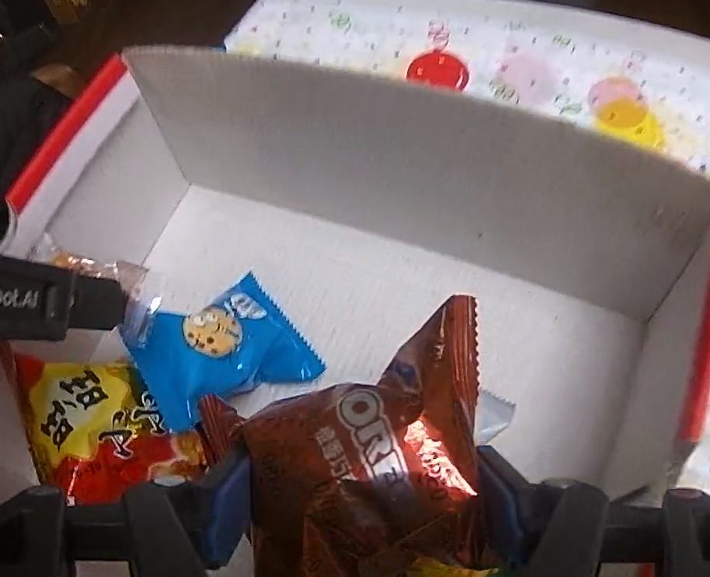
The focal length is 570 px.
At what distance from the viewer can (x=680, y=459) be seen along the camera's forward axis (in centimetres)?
14.3

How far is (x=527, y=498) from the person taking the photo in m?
0.096

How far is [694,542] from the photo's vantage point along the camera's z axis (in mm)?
67

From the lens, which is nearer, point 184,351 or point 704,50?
point 184,351

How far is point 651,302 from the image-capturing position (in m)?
0.248

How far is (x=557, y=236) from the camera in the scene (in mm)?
244

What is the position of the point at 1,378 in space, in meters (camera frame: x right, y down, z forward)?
(-0.168, 0.040, 0.236)

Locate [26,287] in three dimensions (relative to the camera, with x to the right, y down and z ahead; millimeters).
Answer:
(-71, -1, 111)

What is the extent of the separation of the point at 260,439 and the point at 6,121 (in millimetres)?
422

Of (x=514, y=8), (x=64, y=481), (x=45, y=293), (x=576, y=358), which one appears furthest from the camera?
(x=514, y=8)

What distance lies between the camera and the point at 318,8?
418mm

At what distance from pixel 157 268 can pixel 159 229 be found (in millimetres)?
25

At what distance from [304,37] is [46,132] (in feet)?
0.767

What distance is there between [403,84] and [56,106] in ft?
1.195

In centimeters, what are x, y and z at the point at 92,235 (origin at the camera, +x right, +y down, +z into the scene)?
(-13.5, -2.9, 27.6)

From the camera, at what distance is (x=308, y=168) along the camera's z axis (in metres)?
0.284

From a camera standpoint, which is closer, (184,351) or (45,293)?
(45,293)

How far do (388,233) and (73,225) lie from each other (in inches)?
6.35

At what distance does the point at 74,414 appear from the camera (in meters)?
0.206

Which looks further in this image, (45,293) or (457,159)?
(457,159)

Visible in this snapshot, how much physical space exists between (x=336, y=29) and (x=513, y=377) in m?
0.285

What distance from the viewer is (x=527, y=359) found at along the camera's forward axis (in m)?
0.267

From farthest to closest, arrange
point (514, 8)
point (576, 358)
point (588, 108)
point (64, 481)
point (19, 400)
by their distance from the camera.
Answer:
point (514, 8) → point (588, 108) → point (576, 358) → point (19, 400) → point (64, 481)
